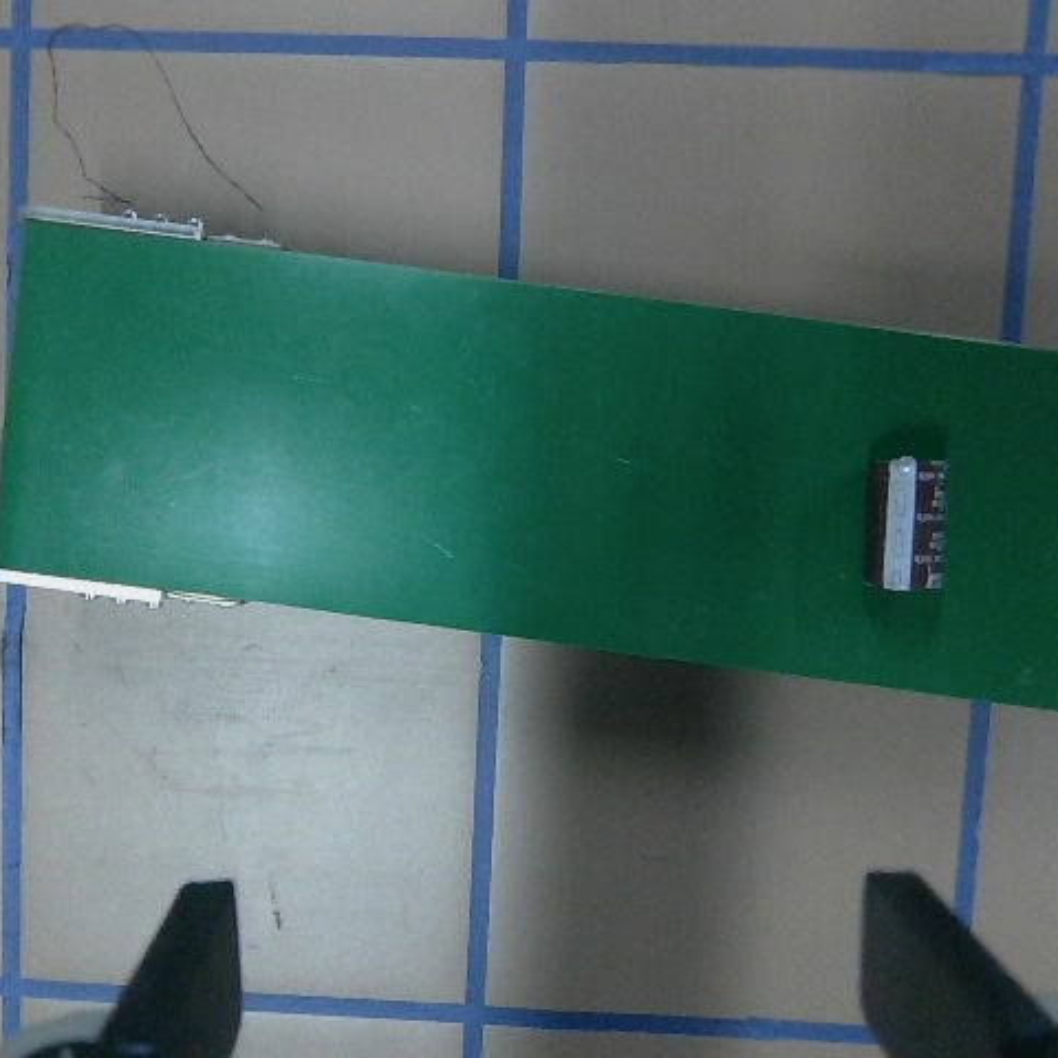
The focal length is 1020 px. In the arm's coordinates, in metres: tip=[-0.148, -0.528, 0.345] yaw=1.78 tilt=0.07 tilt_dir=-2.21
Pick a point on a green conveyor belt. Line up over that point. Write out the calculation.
Green conveyor belt: at (629, 474)
Spot straight below the gripper: (520, 630)
Error right in the image ~ 0.046 m
Error up in the image ~ 0.066 m
Image right, in the arm's axes = (cos(yaw), sin(yaw)) = (cos(1.78), sin(1.78)) = (-0.208, 0.978)
Image up, in the arm's axes = (-sin(yaw), cos(yaw)) = (-0.978, -0.208)
Move = error right * image right + error up * image up = 0.046 * (-0.208, 0.978) + 0.066 * (-0.978, -0.208) = (-0.074, 0.031) m
Goal = tip + move = (-0.148, -0.528) + (-0.074, 0.031) = (-0.222, -0.497) m
Length of the move = sqrt((-0.074)**2 + 0.031**2) = 0.080 m
Lined up to begin with (within 0.02 m)? 0.080 >= 0.02, so no
